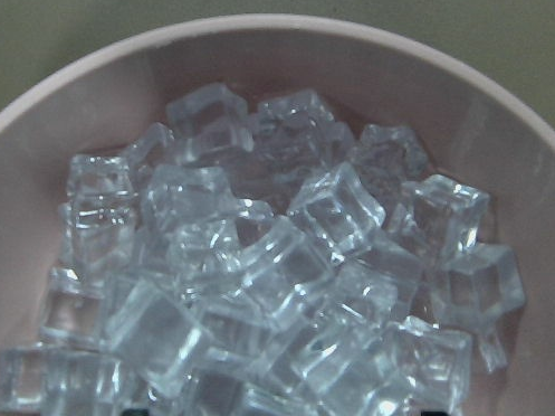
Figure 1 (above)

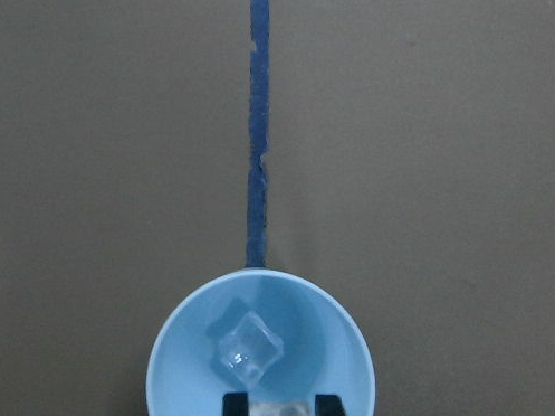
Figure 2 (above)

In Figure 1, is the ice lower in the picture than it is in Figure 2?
No
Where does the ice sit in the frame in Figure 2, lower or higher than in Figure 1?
Lower
